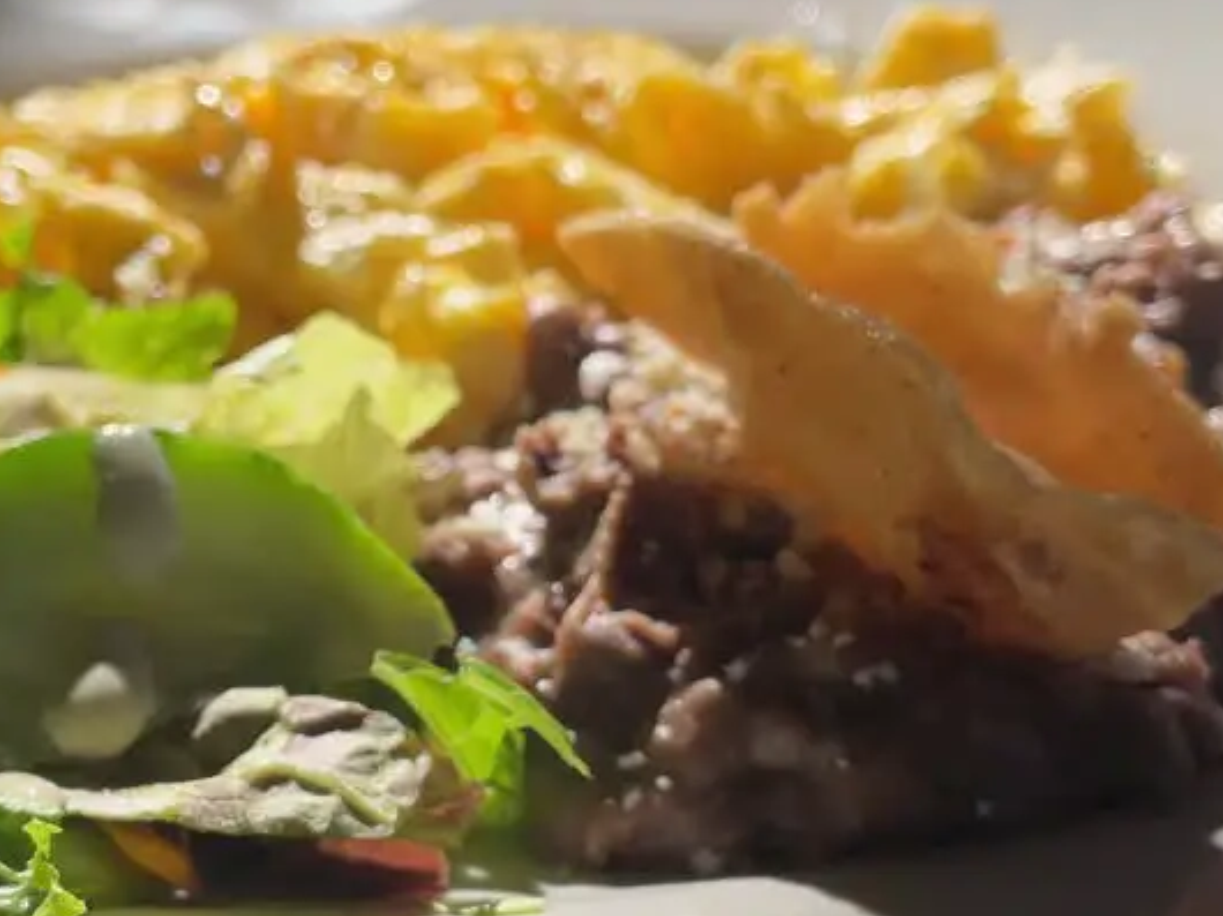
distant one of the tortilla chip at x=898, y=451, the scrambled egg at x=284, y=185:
the scrambled egg
